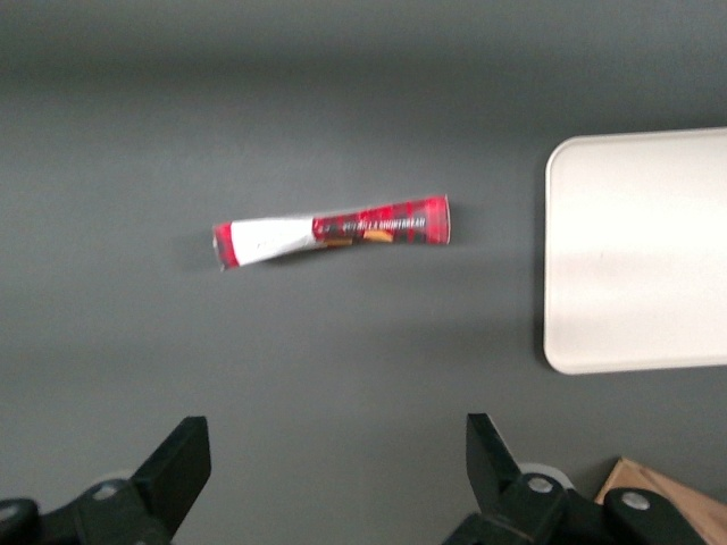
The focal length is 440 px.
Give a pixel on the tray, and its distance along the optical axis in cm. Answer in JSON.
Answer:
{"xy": [636, 250], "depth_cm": 49.4}

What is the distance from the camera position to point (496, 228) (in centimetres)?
49.2

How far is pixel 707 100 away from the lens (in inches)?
18.33

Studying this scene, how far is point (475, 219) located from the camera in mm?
490

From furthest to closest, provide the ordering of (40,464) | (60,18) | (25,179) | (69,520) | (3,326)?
1. (40,464)
2. (3,326)
3. (25,179)
4. (60,18)
5. (69,520)

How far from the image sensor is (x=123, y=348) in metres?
0.520

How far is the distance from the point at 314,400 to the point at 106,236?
11.96 inches

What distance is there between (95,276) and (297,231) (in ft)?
0.918

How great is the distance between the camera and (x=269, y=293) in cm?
50.7

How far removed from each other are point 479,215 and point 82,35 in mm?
460

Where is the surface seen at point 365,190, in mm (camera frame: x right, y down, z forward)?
(-2, -97, 484)

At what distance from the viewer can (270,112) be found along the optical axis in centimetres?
46.9

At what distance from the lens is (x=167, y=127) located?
1.550 feet

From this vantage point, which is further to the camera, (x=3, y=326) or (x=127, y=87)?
(x=3, y=326)

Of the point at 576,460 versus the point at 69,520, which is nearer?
the point at 69,520

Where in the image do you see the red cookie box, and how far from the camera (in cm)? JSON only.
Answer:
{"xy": [334, 229], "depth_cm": 38.3}

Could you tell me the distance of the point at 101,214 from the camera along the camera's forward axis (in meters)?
0.490

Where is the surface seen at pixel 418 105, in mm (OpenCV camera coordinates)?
(55, -184, 467)

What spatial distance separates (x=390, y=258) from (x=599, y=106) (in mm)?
276
